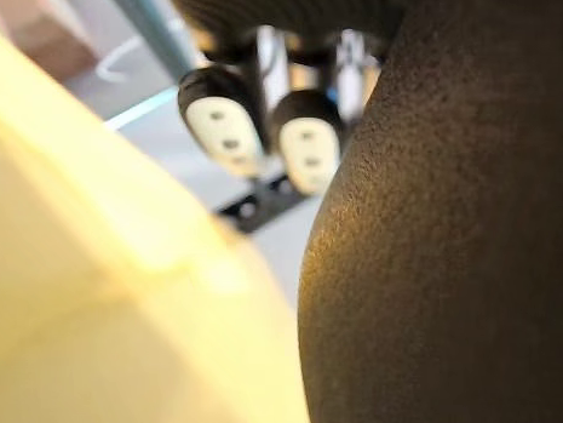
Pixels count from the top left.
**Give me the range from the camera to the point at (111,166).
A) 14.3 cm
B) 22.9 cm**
A

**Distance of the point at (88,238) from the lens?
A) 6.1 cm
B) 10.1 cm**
B

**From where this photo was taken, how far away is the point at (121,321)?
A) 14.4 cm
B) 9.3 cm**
B

